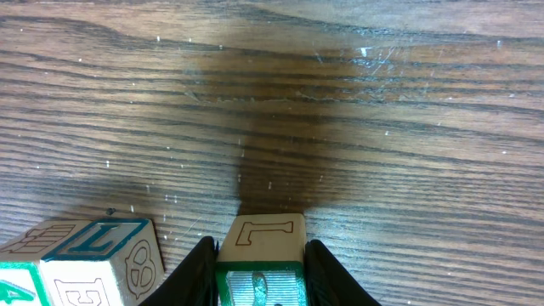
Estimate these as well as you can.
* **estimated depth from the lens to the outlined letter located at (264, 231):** 10.1 cm
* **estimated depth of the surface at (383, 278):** 11.8 cm
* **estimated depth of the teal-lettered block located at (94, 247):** 10.6 cm
